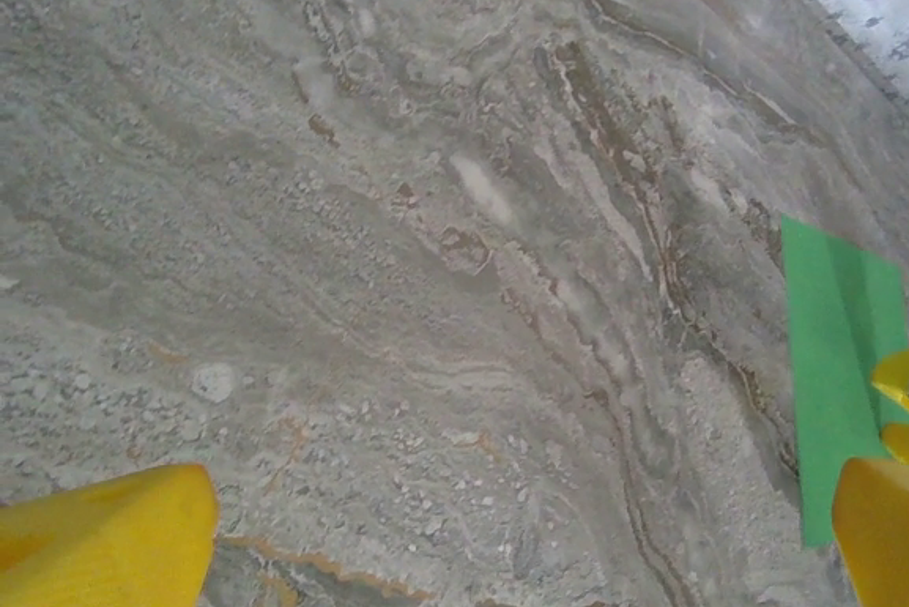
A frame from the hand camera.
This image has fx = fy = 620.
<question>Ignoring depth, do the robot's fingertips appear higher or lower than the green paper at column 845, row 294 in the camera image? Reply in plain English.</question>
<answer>In the camera image, the robot's fingertips appear lower than the green paper at column 845, row 294.</answer>
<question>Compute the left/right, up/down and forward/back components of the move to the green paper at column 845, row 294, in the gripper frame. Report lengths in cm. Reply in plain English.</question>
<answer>The fingertips will meet the green paper at column 845, row 294 after a gripper-frame move of 22.7 cm right, 13.1 cm down and 31.1 cm forward.</answer>
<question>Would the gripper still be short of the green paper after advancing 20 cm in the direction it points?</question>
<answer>Yep.</answer>
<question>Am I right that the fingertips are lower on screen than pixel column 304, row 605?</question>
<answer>Nope.</answer>
